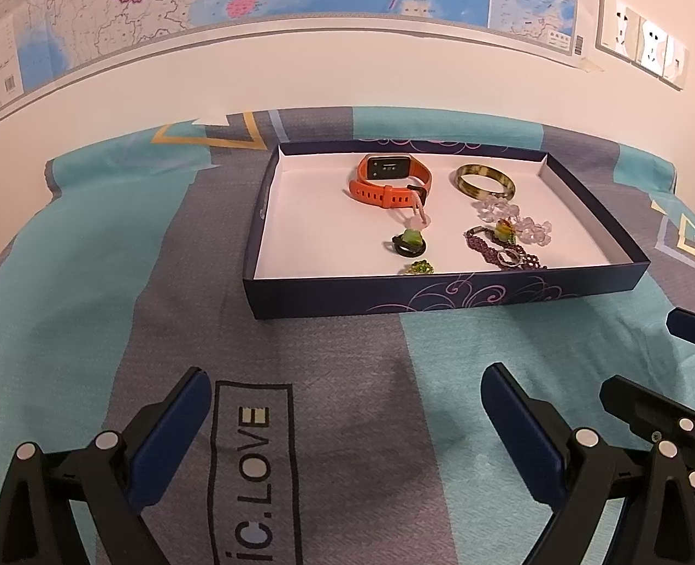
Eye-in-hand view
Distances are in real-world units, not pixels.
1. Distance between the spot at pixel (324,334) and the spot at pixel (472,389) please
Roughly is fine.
9 centimetres
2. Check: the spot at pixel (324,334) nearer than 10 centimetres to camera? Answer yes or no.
no
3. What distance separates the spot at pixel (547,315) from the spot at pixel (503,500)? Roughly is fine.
12 centimetres
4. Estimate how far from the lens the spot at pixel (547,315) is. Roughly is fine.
19 centimetres
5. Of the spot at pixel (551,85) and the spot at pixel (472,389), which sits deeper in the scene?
the spot at pixel (551,85)
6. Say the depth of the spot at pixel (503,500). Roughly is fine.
12 centimetres
